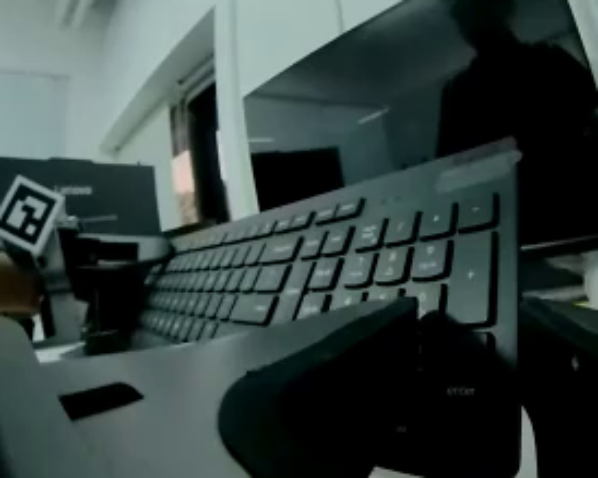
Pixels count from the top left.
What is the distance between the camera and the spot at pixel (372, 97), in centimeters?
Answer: approximately 42.0 cm
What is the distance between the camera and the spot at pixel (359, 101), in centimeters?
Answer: approximately 44.0 cm
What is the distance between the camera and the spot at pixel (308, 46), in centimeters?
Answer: approximately 82.2 cm
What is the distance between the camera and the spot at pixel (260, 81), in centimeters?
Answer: approximately 99.6 cm
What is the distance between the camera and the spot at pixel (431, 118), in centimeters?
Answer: approximately 35.7 cm
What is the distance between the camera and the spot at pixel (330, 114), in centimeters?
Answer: approximately 49.0 cm
